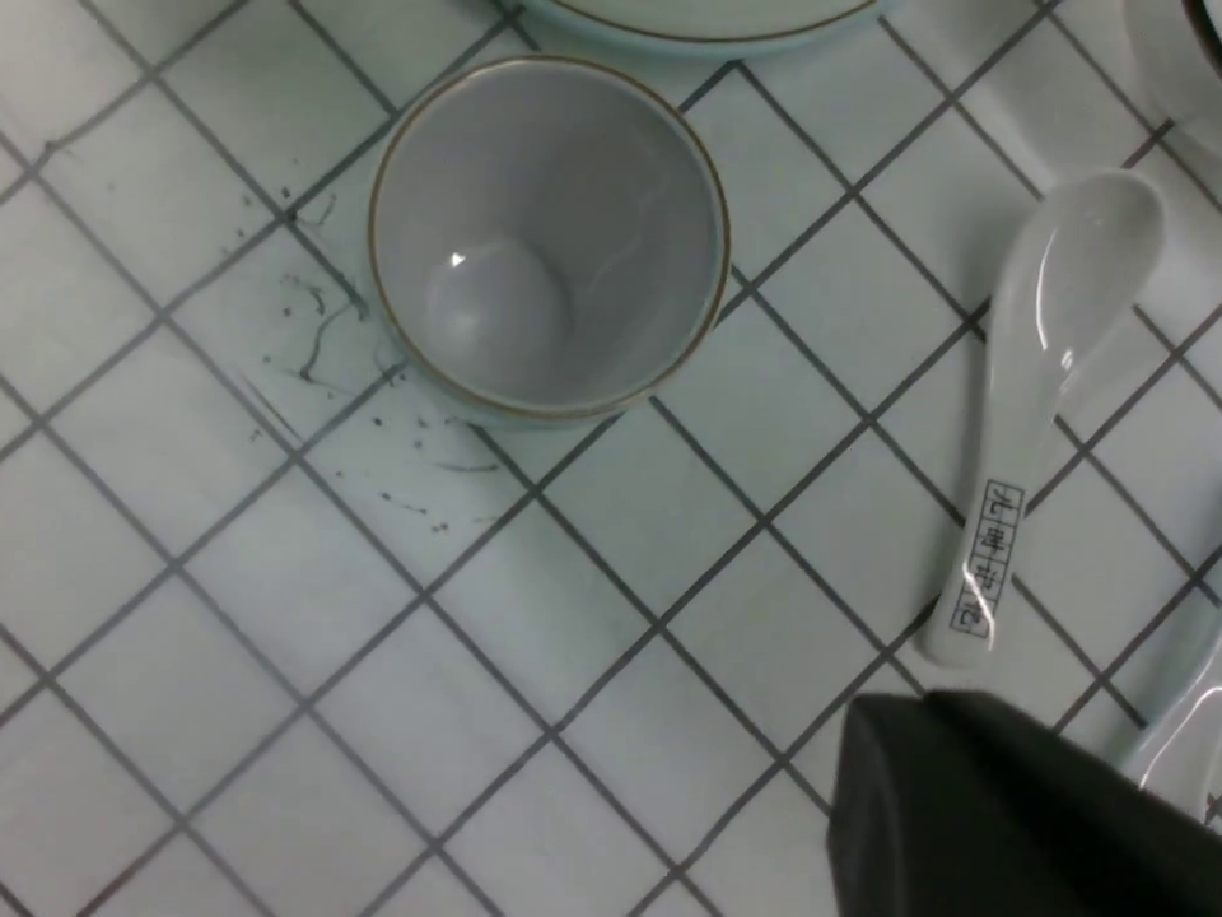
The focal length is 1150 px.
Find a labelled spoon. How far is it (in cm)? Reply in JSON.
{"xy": [1086, 250], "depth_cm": 30.4}
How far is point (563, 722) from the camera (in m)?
0.296
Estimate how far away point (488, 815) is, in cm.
29.2
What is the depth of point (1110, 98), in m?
0.331
